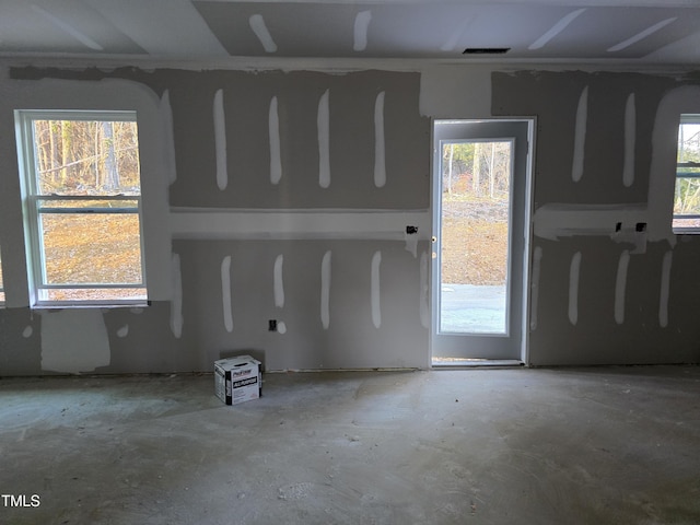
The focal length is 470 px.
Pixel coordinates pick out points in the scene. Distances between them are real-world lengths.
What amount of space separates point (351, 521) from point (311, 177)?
255cm

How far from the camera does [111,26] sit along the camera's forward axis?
114 inches

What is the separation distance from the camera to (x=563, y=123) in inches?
152

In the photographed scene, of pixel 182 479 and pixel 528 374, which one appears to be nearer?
pixel 182 479

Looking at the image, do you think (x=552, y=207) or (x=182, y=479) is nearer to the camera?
(x=182, y=479)

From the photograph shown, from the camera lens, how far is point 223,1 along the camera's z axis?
8.21 ft

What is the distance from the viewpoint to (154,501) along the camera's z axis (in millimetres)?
2299

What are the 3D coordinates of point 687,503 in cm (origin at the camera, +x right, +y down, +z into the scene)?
(163, 117, 226)

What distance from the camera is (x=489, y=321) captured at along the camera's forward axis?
4.26m

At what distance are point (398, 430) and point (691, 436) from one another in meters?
1.80

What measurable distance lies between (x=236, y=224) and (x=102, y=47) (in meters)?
1.57

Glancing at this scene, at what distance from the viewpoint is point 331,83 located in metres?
3.73

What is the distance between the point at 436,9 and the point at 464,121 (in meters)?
1.46

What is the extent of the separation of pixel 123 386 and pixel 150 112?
2.18 metres

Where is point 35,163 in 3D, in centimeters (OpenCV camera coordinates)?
(-253, -80, 376)

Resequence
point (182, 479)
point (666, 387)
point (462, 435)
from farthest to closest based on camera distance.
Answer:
point (666, 387), point (462, 435), point (182, 479)

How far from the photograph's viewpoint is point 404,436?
2.91 metres

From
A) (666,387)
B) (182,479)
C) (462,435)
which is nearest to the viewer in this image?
(182,479)

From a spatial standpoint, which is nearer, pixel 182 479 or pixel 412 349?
pixel 182 479

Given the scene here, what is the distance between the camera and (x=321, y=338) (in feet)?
13.0

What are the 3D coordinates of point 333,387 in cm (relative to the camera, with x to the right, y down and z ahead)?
(-13, 98, 366)

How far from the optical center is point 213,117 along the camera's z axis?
373 centimetres

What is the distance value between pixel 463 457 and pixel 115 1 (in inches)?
124
